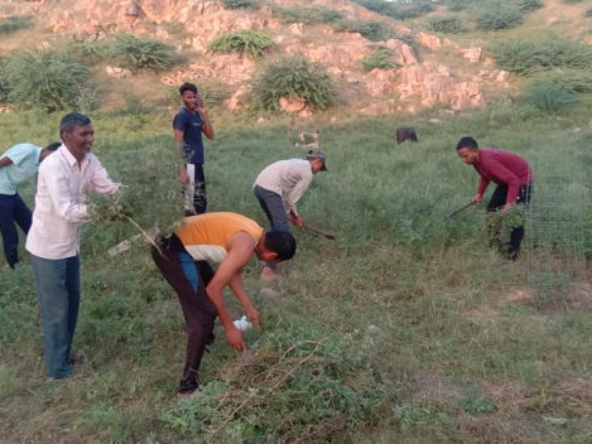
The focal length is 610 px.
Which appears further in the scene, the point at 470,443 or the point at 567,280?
the point at 567,280

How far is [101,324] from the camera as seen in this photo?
13.1 ft

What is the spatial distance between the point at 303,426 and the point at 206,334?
745 millimetres

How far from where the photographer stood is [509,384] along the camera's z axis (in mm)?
3287

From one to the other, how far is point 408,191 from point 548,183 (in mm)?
1330

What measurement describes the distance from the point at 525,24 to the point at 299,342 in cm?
2614

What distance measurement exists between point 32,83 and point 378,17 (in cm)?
1203

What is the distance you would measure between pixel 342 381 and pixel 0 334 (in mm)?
2296

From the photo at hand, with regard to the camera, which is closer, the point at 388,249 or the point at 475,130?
the point at 388,249

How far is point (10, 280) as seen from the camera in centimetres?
464

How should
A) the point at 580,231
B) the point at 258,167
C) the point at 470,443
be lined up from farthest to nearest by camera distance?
the point at 258,167
the point at 580,231
the point at 470,443

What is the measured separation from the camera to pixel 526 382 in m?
3.30

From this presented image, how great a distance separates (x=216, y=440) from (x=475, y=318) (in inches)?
80.9

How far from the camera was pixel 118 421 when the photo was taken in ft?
9.90

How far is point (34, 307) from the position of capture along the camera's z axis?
4.37 meters

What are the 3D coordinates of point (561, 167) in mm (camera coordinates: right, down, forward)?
(3068, -635, 6892)

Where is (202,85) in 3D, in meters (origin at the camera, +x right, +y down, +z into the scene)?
(-2.15, -3.16, 14.04)

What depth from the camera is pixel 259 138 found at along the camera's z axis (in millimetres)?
11471

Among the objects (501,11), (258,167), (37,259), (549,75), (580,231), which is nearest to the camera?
(37,259)

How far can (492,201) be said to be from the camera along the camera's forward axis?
538 centimetres

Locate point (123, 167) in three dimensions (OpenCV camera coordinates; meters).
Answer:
(-1.01, -0.32, 3.58)

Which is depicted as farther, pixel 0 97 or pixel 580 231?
pixel 0 97

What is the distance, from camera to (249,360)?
10.5 ft
